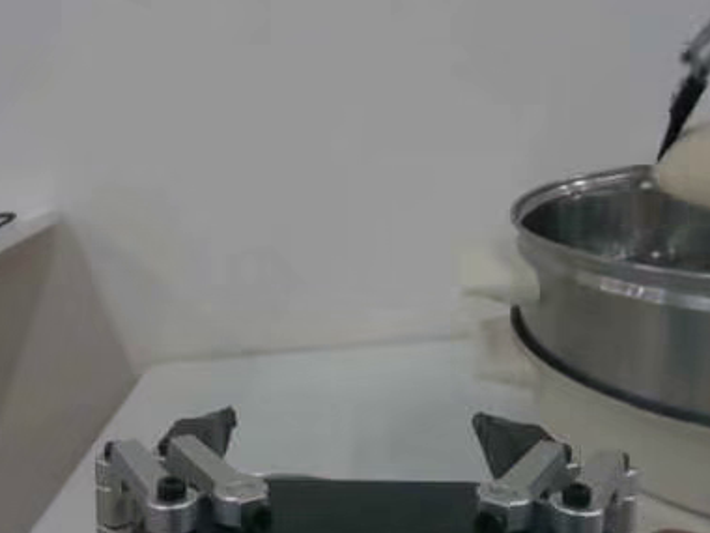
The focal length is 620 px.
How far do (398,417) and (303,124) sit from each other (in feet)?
1.04

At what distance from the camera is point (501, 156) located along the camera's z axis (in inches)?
25.96

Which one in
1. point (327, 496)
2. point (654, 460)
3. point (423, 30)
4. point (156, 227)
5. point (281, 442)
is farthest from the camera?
point (156, 227)

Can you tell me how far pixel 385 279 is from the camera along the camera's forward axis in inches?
27.41

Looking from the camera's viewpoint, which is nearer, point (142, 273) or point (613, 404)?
point (613, 404)

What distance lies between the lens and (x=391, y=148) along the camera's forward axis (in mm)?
660

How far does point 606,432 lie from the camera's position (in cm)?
32.8

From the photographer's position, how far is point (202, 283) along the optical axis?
704mm

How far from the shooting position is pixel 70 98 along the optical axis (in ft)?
2.15

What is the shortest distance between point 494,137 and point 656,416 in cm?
41.5

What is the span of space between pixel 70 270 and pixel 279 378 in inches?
11.00

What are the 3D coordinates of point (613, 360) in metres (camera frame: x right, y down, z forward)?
(0.129, 0.047, 0.313)

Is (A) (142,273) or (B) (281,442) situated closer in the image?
(B) (281,442)

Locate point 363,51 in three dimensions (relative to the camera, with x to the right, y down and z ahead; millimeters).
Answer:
(8, -220, 637)

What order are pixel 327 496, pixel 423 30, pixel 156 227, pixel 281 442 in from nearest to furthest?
pixel 327 496, pixel 281 442, pixel 423 30, pixel 156 227

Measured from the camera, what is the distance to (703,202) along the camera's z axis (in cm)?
42.1

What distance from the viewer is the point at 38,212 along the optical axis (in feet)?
2.23

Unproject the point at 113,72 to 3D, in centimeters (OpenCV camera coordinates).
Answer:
(-25.8, -20.7, 64.9)

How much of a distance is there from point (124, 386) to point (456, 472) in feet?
1.44

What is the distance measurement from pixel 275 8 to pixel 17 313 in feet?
1.52

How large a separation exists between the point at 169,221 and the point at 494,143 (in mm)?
365

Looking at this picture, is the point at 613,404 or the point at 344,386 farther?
the point at 344,386

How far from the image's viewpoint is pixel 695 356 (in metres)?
0.28
